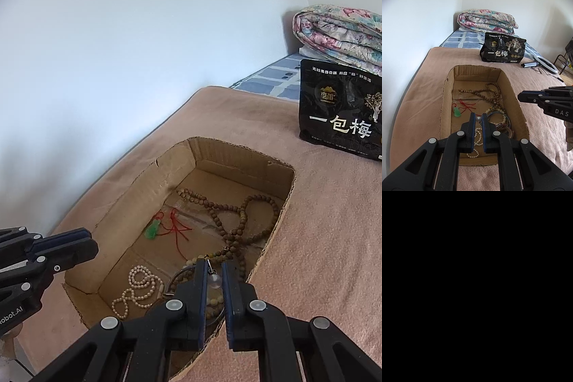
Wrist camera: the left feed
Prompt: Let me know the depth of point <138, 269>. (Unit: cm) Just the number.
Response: 24.0

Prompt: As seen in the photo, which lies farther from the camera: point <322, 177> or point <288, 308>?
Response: point <322, 177>

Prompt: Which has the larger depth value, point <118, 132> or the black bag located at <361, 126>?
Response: point <118, 132>

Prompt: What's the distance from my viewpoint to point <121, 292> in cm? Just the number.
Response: 22.8

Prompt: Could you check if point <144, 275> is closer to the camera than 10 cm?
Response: no

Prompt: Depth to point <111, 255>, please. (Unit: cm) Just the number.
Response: 25.2

